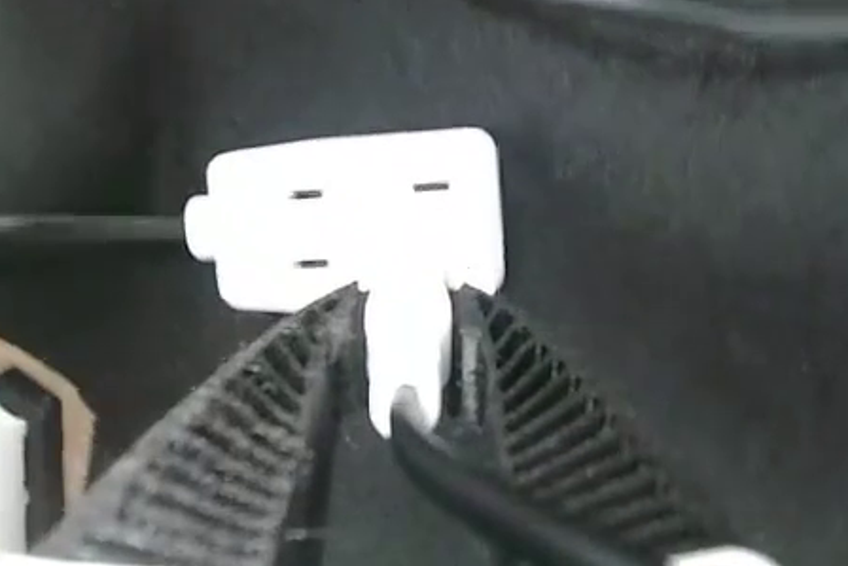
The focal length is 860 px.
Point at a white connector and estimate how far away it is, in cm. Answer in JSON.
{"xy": [394, 212], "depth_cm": 14.9}
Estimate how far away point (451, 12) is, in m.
0.154
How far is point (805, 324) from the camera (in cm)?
15.1
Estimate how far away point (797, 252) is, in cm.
14.9
